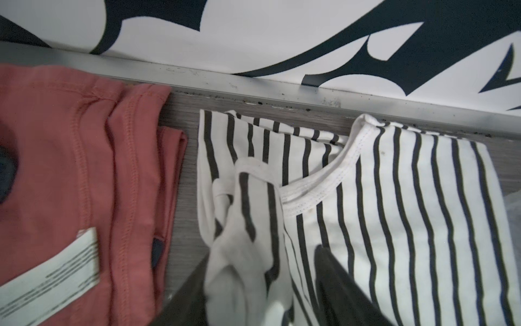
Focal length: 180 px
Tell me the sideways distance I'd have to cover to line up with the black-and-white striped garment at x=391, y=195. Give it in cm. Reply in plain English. 11.2 centimetres right to line up with the black-and-white striped garment at x=391, y=195.
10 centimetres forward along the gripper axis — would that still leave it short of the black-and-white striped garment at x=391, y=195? Nope
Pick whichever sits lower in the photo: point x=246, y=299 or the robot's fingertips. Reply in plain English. In the photo, point x=246, y=299 appears lower than the robot's fingertips.
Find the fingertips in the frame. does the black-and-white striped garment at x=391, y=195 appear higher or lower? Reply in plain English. In the frame, the black-and-white striped garment at x=391, y=195 appears higher than the fingertips.
